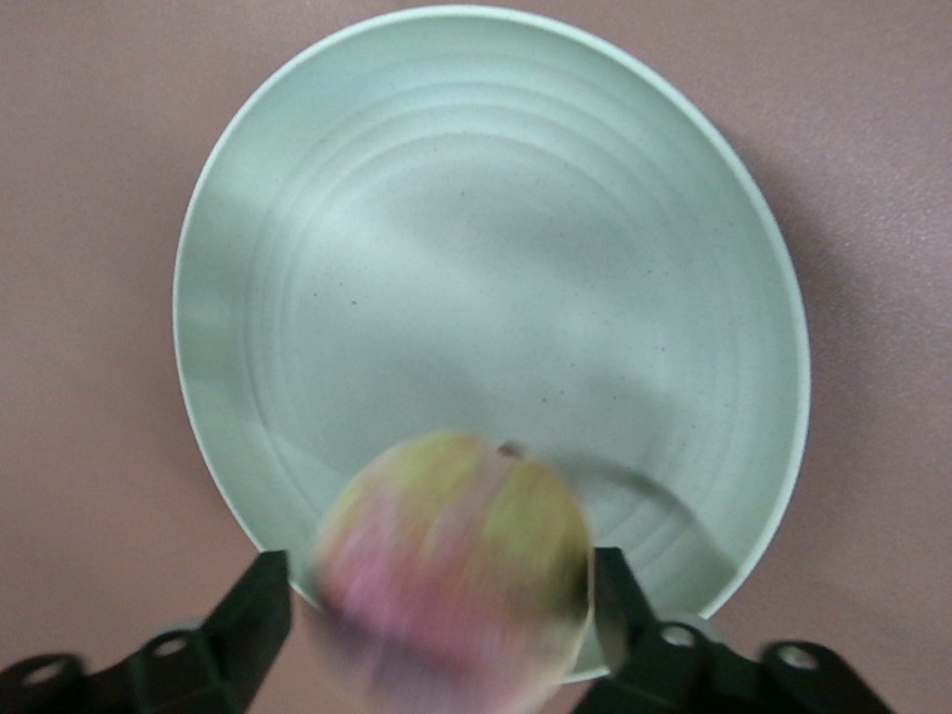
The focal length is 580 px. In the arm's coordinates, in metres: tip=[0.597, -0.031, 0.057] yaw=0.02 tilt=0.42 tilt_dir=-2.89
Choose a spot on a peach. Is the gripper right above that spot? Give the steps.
Peach: at (455, 571)
Spot straight below the gripper: (441, 568)
Offset right in the picture ≈ 0.016 m
Offset up in the picture ≈ 0.017 m
Picture right, in the arm's axes = (cos(yaw), sin(yaw)) = (cos(0.02), sin(0.02)) = (1.000, 0.020)
Picture up, in the arm's axes = (-sin(yaw), cos(yaw)) = (-0.020, 1.000)
Move = offset right * picture right + offset up * picture up = 0.016 * (1.000, 0.020) + 0.017 * (-0.020, 1.000) = (0.016, 0.017) m
Target = tip + move = (0.597, -0.031) + (0.016, 0.017) = (0.613, -0.014) m
Length of the move = sqrt(0.016^2 + 0.017^2) = 0.023 m
Lined up (within 0.02 m)? 0.023 >= 0.02, so no
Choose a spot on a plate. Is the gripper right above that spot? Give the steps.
Plate: at (491, 281)
Spot straight below the gripper: (441, 568)
Offset right in the picture ≈ -0.005 m (measured in the arm's xy plane; from this camera angle, the point appears right of the landing spot)
Offset up in the picture ≈ 0.077 m
Picture right, in the arm's axes = (cos(yaw), sin(yaw)) = (cos(0.02), sin(0.02)) = (1.000, 0.020)
Picture up, in the arm's axes = (-sin(yaw), cos(yaw)) = (-0.020, 1.000)
Move = offset right * picture right + offset up * picture up = -0.005 * (1.000, 0.020) + 0.077 * (-0.020, 1.000) = (-0.007, 0.077) m
Target = tip + move = (0.597, -0.031) + (-0.007, 0.077) = (0.590, 0.046) m
Length of the move = sqrt((-0.007)^2 + 0.077^2) = 0.077 m
Lined up (within 0.02 m)? 0.077 >= 0.02, so no
